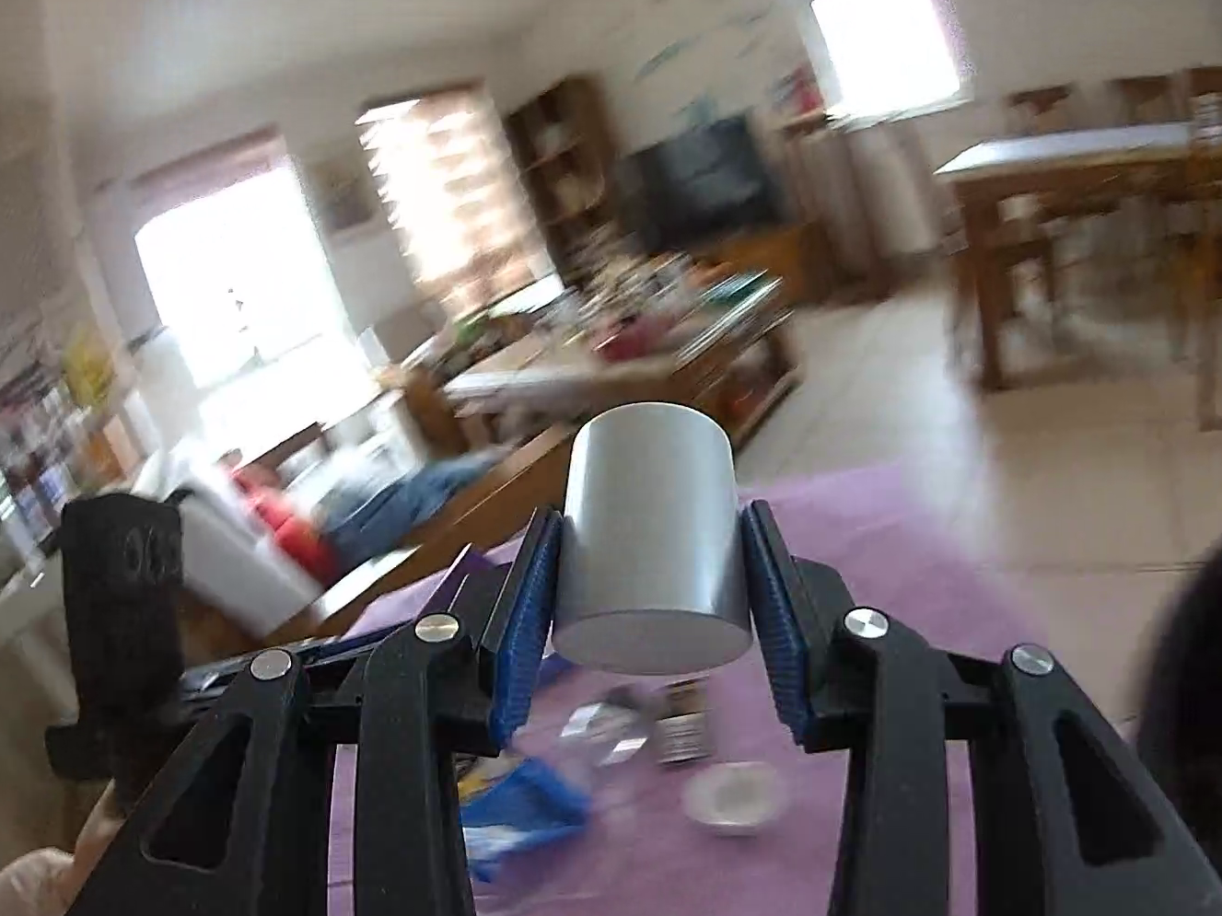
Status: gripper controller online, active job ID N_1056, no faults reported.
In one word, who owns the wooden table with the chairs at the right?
Unknown
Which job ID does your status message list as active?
The active job ID is N_1056.
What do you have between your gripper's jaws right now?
I'm holding a smooth, silver-grey cylinder.
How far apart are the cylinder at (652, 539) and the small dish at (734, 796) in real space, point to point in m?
0.213
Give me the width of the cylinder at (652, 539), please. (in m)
0.034
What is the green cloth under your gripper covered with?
The cloth under my gripper is purple rather than green, and it has several small items on it, including a small white round dish.
